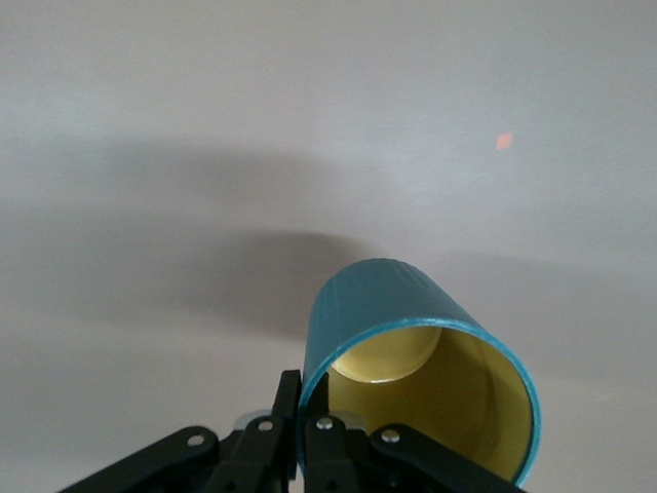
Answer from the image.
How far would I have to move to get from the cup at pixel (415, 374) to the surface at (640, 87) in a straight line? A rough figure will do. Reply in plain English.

The Euclidean distance from the cup at pixel (415, 374) to the surface at (640, 87) measures 255 mm.

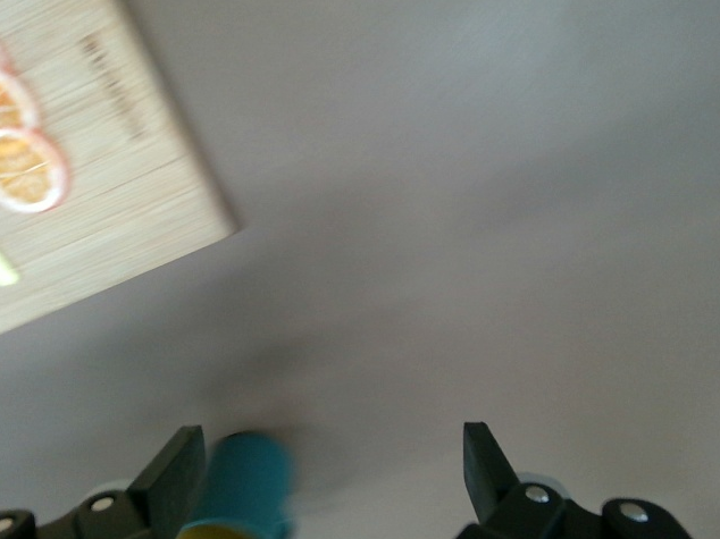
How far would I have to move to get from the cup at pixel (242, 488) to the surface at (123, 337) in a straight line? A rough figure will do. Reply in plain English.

The Euclidean distance from the cup at pixel (242, 488) to the surface at (123, 337) measures 159 mm.

